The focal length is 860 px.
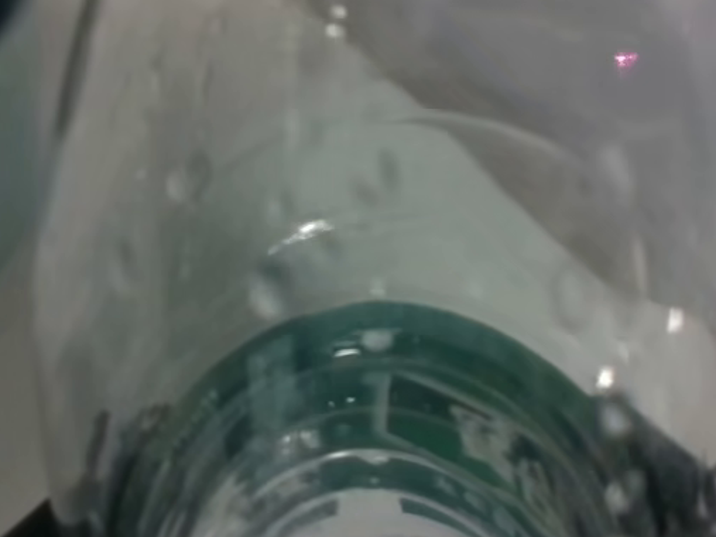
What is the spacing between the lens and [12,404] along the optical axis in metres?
0.19

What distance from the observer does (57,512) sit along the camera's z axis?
0.10m

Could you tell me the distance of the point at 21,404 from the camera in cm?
19.0

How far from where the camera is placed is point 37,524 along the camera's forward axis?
0.09 m
